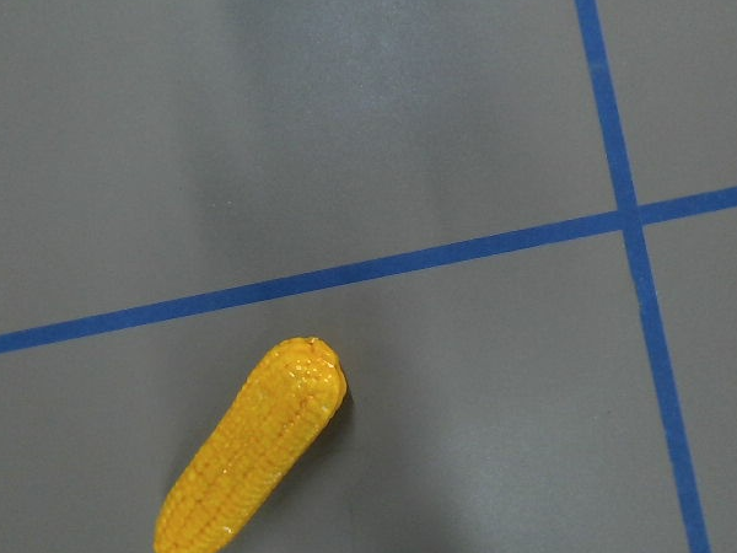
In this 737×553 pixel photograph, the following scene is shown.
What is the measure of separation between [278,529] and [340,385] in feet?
0.312

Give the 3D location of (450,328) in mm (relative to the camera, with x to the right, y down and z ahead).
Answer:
(42, 27, 296)

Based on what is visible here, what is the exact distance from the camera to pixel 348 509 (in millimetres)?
302

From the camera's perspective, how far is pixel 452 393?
0.973 feet

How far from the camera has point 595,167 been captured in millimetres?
288

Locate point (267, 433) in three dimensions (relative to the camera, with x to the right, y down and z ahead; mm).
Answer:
(-47, 73, 266)

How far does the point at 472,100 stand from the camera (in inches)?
11.50

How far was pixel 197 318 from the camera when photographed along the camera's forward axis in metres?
0.305

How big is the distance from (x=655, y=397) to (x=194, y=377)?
24.0 centimetres

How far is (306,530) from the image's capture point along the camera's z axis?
304mm

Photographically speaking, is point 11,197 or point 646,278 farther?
point 11,197

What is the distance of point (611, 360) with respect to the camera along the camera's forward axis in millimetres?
290

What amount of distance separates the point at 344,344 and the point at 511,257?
0.322 feet

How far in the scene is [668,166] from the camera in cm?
28.6

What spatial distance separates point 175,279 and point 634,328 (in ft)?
0.792

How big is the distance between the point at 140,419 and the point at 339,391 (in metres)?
0.119

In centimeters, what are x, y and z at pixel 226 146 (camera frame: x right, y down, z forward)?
(-7.6, -7.0, 30.2)

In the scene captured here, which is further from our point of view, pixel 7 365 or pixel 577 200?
pixel 7 365

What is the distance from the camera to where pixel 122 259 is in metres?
0.308

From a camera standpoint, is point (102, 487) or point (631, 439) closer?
point (631, 439)

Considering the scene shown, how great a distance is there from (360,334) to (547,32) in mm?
183
